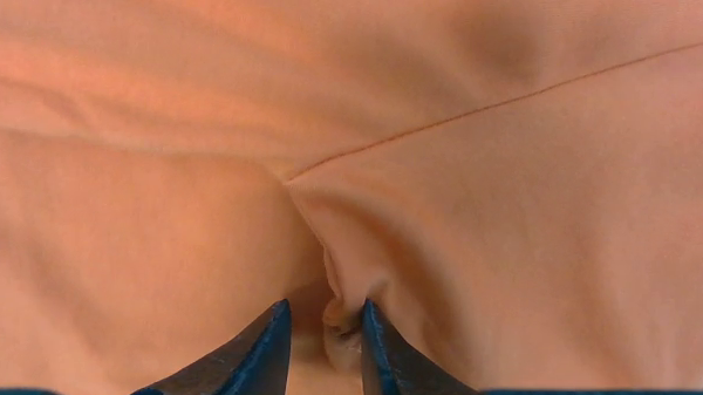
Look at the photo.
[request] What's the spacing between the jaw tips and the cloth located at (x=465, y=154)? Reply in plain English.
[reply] The fingertips are 0.068 m from the cloth located at (x=465, y=154).
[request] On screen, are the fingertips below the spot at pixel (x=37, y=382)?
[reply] No.
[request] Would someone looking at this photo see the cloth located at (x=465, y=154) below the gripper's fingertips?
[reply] No.
